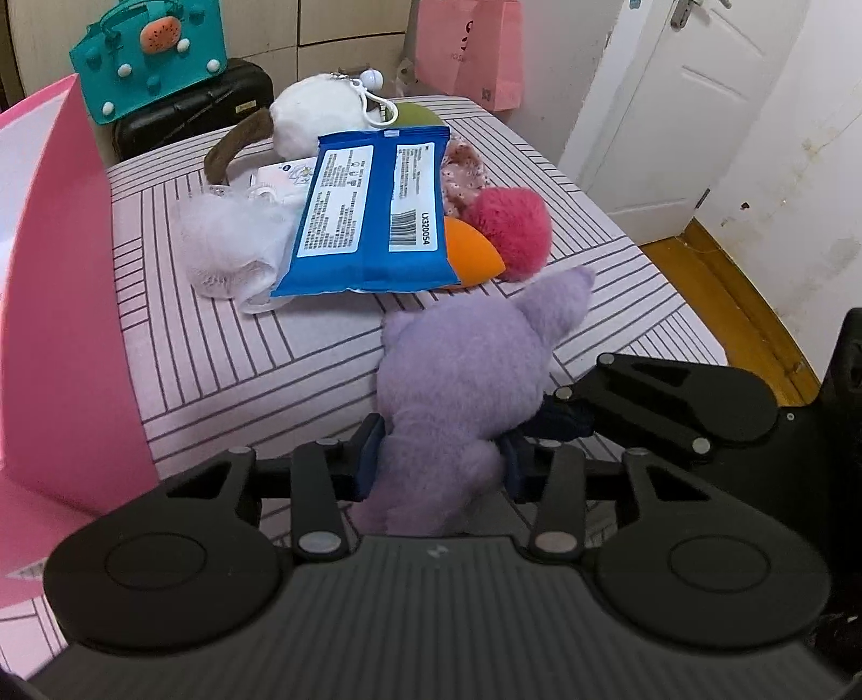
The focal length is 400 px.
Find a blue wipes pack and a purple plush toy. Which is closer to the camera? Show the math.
Blue wipes pack: at (369, 232), depth ≈ 18.6 cm
Purple plush toy: at (462, 372), depth ≈ 13.6 cm
Depths: 13.6 < 18.6
Closer: purple plush toy
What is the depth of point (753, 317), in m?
1.256
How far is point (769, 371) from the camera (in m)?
1.138
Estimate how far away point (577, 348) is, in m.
0.226
